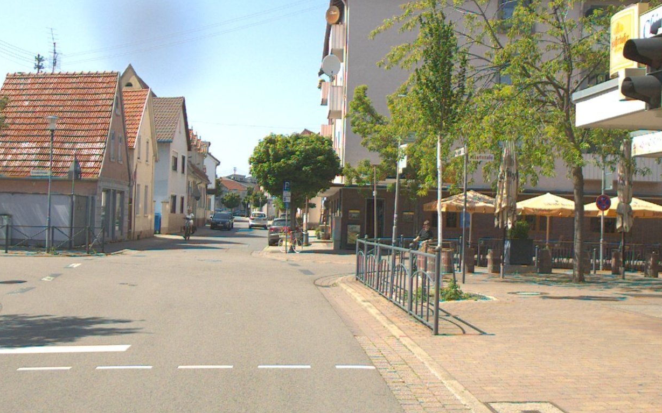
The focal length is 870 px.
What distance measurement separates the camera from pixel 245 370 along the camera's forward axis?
8.07 metres

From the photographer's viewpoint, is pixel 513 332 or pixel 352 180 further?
pixel 352 180

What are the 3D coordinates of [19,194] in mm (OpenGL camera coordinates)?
(-12044, 451, -33314)

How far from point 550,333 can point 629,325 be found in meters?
1.47

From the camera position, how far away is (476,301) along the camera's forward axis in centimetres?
1447

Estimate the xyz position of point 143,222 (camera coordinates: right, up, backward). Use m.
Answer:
(-10.36, -0.85, -47.66)

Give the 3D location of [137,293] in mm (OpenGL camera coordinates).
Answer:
(-3815, -1627, -17002)

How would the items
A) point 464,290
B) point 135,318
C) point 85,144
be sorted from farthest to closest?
point 85,144 > point 464,290 > point 135,318

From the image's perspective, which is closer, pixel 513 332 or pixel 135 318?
pixel 513 332

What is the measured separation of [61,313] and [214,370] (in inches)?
249

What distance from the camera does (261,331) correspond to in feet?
35.9

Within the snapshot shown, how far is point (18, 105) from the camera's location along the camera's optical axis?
40395mm

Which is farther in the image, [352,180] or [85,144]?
[85,144]

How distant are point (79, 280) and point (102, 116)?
811 inches

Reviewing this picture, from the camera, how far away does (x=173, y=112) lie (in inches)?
2350

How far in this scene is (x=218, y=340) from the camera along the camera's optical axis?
33.3 ft

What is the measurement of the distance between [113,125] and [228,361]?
107 feet

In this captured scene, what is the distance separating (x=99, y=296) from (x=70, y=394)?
9867 millimetres

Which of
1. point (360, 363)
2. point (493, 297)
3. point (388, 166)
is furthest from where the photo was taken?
point (388, 166)

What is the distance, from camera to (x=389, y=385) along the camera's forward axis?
7.46 metres

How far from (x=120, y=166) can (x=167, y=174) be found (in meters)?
15.6

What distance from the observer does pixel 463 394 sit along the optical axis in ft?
23.5

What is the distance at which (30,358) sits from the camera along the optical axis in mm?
8870
